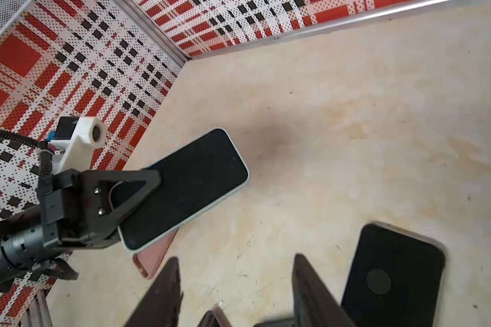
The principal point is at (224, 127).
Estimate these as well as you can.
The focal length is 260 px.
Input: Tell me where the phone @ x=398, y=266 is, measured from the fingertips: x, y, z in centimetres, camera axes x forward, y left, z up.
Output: 14.6, -15.7, -7.2
